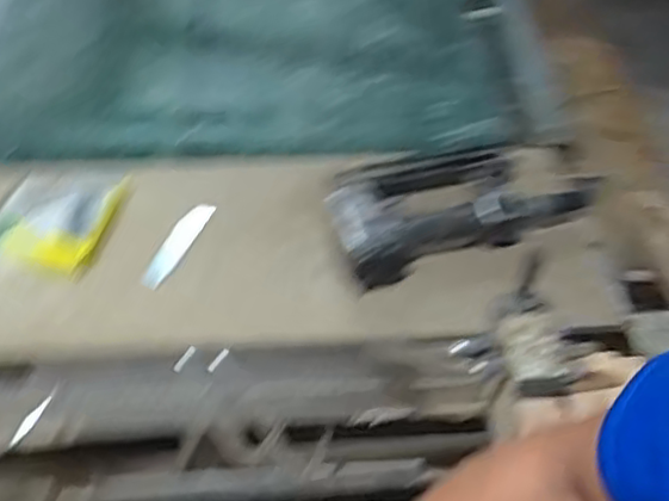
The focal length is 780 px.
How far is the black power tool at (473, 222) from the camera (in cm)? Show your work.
Edges: (345, 258), (599, 175)
Physical size across the view ~ 29.7 cm
Size in pixels = sqrt((599 - 345)**2 + (258 - 175)**2) = 267 px
Depth = focal length * physical size / size in pixels = 780 * 29.7 / 267 = 86.8 cm
